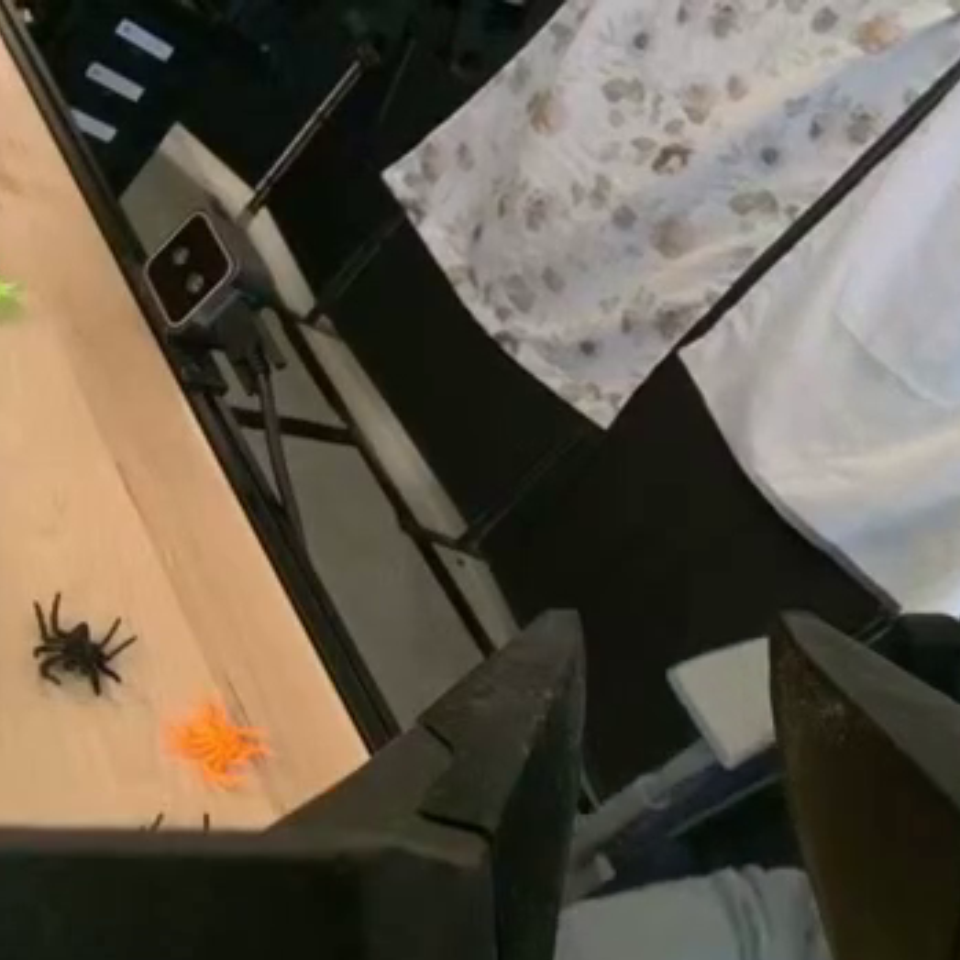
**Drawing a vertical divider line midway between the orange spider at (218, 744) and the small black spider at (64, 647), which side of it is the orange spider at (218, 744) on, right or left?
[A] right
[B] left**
A

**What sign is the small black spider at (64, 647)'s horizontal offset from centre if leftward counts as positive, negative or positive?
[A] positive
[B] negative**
A

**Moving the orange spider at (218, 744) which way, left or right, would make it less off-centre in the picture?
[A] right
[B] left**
A

